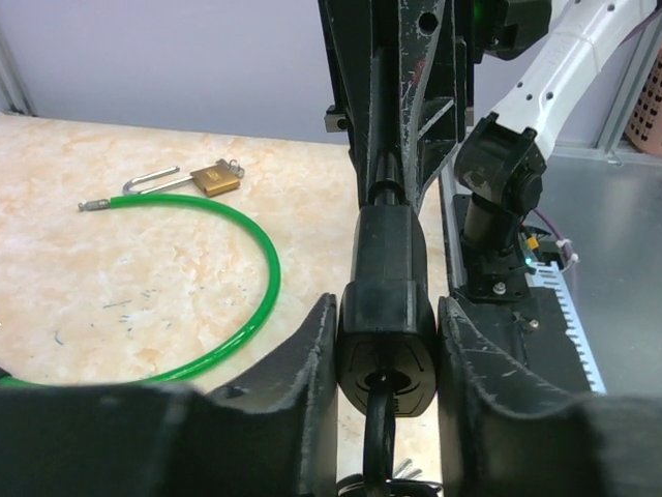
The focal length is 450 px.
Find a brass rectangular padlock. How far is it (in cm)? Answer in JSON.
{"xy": [217, 178], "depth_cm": 59.8}
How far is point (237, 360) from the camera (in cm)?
39.7
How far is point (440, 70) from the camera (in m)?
0.200
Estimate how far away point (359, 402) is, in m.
0.128
